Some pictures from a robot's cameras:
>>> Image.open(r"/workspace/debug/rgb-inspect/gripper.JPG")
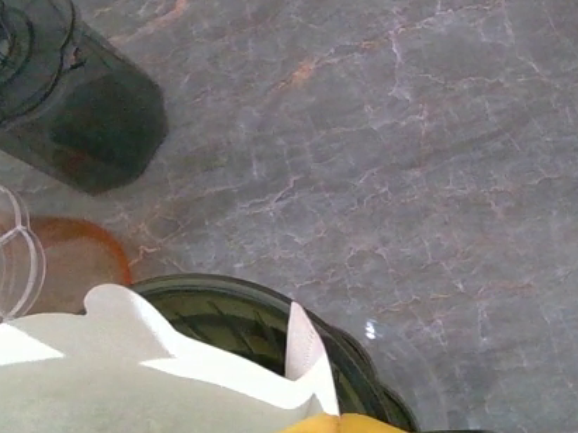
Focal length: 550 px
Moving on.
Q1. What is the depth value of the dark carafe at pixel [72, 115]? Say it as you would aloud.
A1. Three hundred seven millimetres.

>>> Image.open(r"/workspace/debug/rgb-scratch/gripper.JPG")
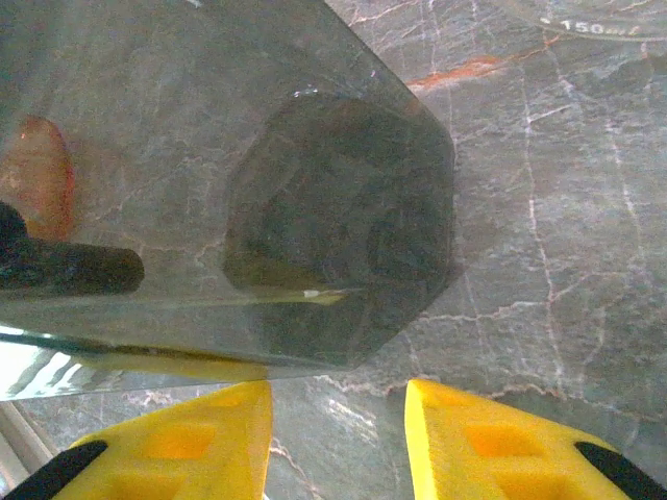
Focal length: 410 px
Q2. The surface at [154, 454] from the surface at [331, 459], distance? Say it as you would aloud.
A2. Sixty-one millimetres.

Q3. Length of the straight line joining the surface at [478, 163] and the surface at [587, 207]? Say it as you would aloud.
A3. Twenty-seven millimetres.

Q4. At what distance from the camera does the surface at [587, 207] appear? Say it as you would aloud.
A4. Ninety millimetres.

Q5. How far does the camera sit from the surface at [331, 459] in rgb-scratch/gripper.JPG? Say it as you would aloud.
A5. One hundred fifteen millimetres.

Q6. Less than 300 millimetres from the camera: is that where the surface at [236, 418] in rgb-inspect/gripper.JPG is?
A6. Yes.

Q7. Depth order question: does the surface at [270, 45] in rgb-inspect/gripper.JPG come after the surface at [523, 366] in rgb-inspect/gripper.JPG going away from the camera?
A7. Yes.

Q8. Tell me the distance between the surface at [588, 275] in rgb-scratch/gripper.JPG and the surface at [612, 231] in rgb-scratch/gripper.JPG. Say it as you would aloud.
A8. Eleven millimetres.

